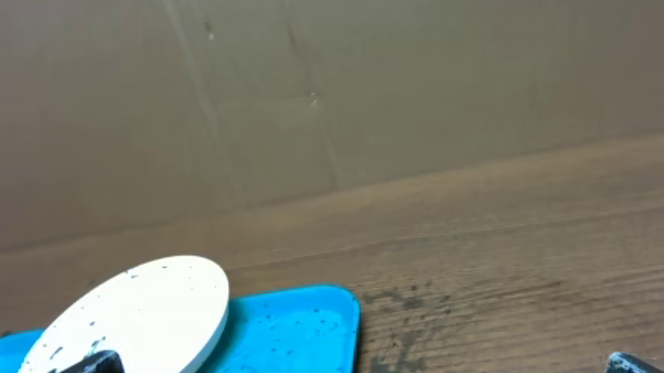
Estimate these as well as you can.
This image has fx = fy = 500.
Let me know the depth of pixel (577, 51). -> about 51.0 centimetres
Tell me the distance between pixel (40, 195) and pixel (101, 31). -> about 28.8 centimetres
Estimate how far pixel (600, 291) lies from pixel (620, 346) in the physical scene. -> about 5.4 centimetres
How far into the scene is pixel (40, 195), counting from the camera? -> about 75.8 centimetres
